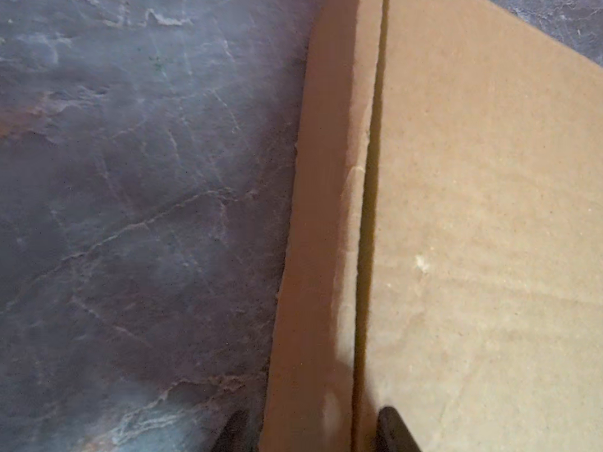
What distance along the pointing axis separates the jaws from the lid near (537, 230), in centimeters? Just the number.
5.7
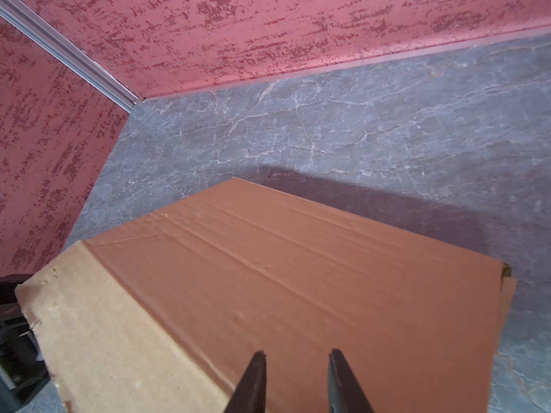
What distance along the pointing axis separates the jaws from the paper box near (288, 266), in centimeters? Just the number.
8.3
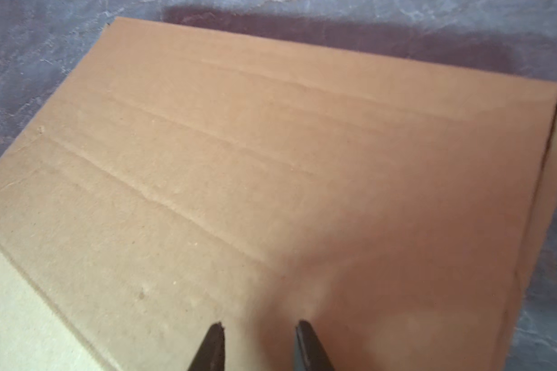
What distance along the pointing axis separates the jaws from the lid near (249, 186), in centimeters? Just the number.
4.9
